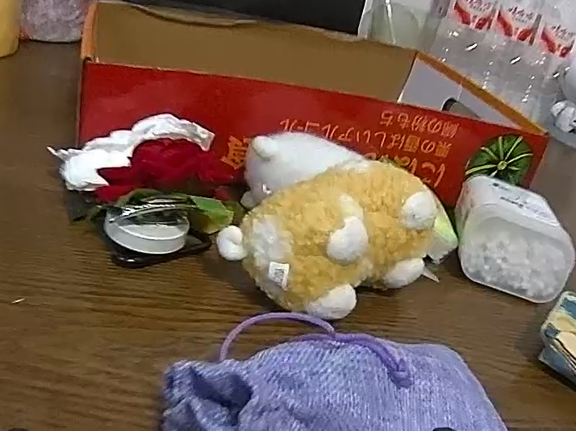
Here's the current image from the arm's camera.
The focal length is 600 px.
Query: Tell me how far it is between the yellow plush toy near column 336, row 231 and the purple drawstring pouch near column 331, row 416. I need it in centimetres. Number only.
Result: 8.8
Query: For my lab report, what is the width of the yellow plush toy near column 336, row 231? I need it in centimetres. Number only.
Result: 5.4
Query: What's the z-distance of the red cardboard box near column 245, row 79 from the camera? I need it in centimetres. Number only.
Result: 33.5
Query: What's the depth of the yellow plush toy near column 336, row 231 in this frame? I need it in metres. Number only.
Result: 0.251
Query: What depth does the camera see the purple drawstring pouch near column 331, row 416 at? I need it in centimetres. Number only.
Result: 19.4
